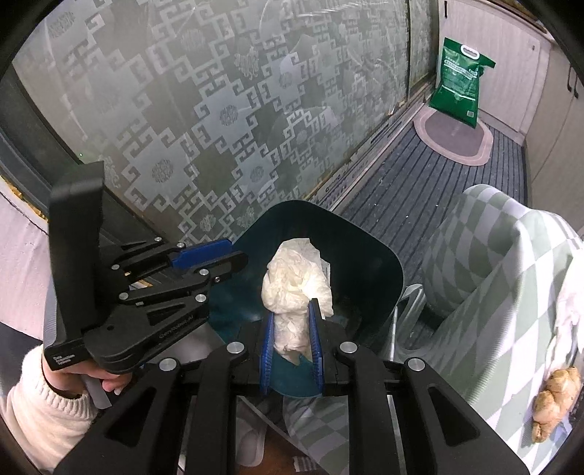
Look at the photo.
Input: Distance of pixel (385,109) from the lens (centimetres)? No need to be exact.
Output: Its depth is about 57cm.
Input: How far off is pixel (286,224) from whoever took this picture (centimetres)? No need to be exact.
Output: Approximately 36cm.
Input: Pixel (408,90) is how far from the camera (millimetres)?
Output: Pixel (408,90) sits about 610mm away.
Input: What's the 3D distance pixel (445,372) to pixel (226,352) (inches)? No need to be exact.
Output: I'd say 5in.
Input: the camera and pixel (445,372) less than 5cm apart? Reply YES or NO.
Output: NO
